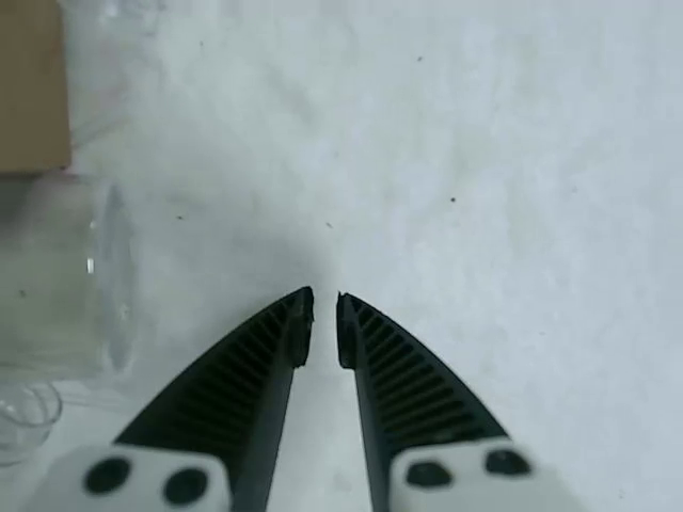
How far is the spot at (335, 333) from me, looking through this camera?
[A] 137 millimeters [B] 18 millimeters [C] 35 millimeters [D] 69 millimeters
[A] 137 millimeters
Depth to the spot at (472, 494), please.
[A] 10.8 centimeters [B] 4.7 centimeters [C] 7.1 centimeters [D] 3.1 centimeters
[C] 7.1 centimeters
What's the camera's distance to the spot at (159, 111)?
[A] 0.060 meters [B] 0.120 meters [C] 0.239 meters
[B] 0.120 meters
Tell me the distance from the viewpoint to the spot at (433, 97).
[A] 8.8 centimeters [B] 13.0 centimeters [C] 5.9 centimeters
[B] 13.0 centimeters
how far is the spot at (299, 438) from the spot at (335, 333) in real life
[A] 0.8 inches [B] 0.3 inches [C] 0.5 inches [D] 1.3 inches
[D] 1.3 inches
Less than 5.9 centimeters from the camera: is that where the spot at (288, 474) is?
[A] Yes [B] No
[B] No
